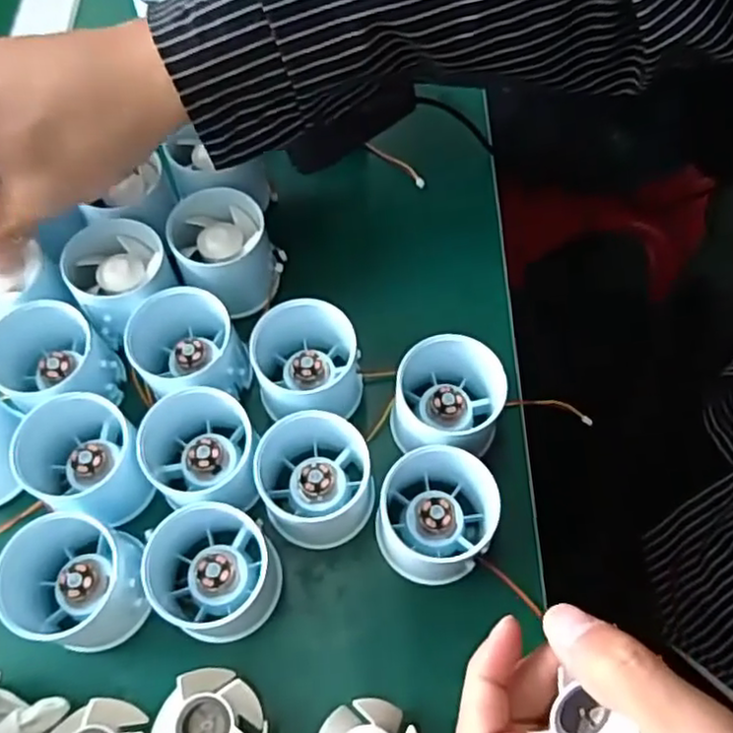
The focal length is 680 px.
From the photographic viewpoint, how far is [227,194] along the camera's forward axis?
14.49 inches

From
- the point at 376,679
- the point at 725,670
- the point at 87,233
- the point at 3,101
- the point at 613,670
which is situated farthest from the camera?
the point at 725,670

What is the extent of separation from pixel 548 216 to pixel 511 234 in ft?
0.150

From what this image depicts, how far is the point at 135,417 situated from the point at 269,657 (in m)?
0.143

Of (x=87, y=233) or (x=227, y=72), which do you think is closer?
(x=227, y=72)

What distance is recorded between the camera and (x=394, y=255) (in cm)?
43.6

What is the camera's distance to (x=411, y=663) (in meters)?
0.308

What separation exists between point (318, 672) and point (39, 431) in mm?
173

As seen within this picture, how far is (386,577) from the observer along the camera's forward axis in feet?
1.062

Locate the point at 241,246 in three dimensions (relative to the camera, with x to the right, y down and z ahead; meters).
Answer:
(-0.067, -0.065, 0.364)

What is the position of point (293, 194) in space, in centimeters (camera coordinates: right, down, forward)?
(-4.6, -10.9, 42.6)

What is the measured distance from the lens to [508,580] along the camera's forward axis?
1.057 feet

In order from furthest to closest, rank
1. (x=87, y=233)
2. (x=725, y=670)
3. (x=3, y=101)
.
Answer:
(x=725, y=670) > (x=87, y=233) > (x=3, y=101)

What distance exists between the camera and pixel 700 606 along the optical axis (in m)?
0.456

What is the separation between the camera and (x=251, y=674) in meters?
0.306

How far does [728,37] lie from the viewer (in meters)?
0.322

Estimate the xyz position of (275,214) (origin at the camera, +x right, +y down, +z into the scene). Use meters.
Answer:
(-0.057, -0.096, 0.426)

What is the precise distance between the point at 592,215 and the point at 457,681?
61.9 centimetres

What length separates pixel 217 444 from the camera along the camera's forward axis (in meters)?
0.330

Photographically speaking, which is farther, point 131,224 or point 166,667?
point 131,224

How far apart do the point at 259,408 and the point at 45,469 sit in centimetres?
11.0

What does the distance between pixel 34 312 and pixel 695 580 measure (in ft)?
1.469

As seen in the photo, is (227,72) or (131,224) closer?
(227,72)
